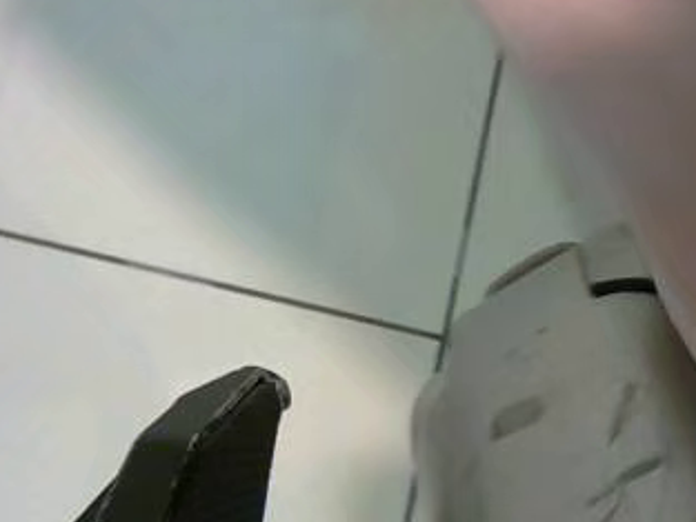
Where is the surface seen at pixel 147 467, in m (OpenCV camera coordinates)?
(-0.019, 0.020, 0.091)

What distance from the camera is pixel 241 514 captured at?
100mm

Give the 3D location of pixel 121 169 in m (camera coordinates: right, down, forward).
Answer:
(-0.110, -0.045, 0.477)

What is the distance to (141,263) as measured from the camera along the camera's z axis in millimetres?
472

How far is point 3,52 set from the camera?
0.507 m

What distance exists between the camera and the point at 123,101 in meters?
0.479

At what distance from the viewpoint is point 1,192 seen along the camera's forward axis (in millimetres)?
501

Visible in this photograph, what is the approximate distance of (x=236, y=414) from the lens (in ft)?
0.334

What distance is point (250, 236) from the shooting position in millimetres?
451

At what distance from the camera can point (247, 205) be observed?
0.453 m

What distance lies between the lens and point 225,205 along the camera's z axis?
0.457 metres
